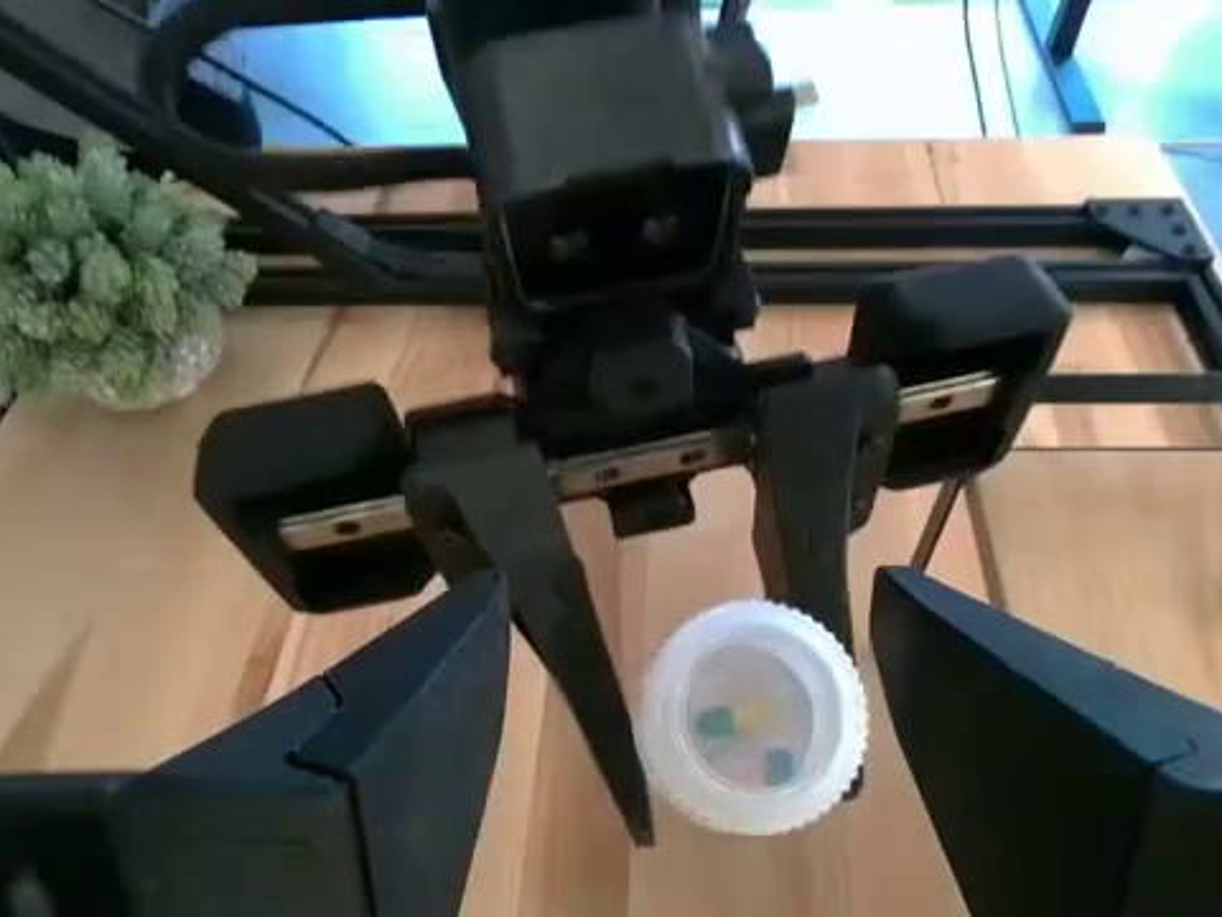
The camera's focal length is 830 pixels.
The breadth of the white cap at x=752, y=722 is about 3 centimetres.
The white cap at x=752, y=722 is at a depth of 11 centimetres.
